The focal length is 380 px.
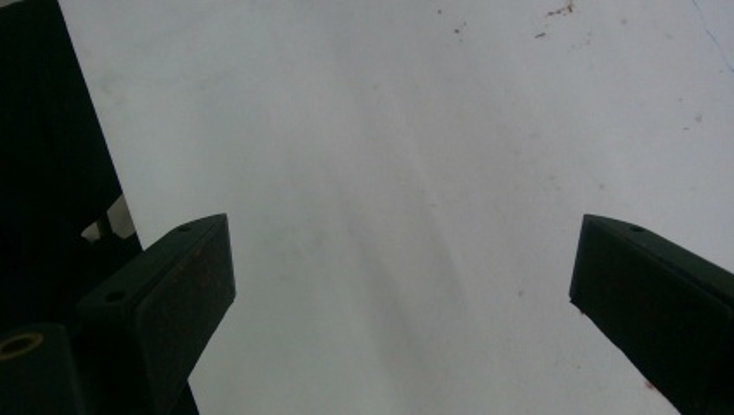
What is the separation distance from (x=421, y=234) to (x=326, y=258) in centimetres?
4.8

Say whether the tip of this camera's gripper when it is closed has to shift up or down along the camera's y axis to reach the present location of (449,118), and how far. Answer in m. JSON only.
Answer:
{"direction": "up", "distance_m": 0.050}

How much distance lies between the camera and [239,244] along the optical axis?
0.186 m

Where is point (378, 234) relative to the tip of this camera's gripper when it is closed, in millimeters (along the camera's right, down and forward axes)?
(-3, 7, 72)

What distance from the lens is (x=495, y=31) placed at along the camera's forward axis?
0.617 ft

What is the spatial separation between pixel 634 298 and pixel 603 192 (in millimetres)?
125

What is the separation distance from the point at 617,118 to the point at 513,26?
0.069 meters

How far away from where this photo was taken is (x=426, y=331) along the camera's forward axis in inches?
7.13

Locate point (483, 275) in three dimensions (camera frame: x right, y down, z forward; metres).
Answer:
(0.057, 0.033, 0.182)

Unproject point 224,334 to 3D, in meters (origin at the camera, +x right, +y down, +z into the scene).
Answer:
(-0.070, 0.063, 0.183)

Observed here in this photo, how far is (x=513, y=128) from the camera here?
0.610ft

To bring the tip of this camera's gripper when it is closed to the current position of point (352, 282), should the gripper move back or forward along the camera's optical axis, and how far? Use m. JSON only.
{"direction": "forward", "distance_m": 0.071}

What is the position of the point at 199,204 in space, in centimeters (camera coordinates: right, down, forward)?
(-8.3, -0.1, 18.8)

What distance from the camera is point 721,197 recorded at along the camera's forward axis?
0.597 ft

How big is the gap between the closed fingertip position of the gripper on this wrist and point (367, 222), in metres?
0.073

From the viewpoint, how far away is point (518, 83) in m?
0.187

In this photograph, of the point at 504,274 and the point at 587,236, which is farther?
the point at 504,274

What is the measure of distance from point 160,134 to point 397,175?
123 mm

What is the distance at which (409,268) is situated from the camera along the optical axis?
18.3 centimetres

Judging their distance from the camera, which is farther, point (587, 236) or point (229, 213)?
point (229, 213)

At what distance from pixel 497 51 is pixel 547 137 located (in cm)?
5.0

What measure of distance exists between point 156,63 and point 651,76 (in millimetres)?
252

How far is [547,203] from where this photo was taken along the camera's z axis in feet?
0.602

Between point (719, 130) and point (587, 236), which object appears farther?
point (719, 130)

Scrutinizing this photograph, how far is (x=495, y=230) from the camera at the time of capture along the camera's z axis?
183 millimetres
